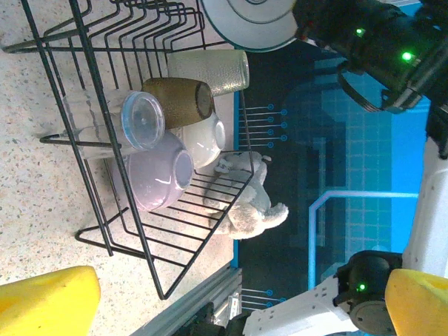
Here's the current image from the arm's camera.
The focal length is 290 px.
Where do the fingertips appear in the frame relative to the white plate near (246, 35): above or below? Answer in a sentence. The fingertips appear below the white plate near (246, 35) in the frame.
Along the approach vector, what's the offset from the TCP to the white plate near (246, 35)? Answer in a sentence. The approach depth from the fingertips to the white plate near (246, 35) is about 0.349 m.
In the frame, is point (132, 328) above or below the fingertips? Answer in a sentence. In the frame, point (132, 328) is below the fingertips.
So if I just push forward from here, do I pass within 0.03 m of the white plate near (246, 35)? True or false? False.
